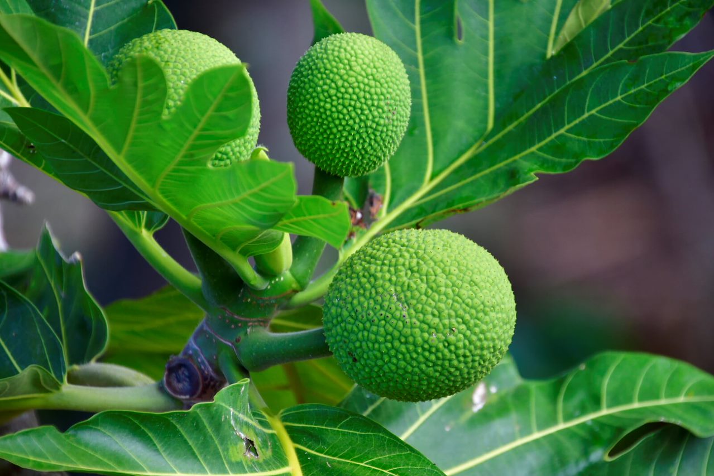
Q: Longest side of the fruit stem at (311, 244) — how long?
A: 0.071 m
Q: What's the actual width across the small breadfruit fruit at (419, 314)?
A: 0.102 m
Q: Determine whether the fruit stem at (311, 244) is narrower than 0.03 m. Reply YES or NO.
A: YES
Q: What depth does the camera see the fruit stem at (311, 244) at?
A: 0.690 m
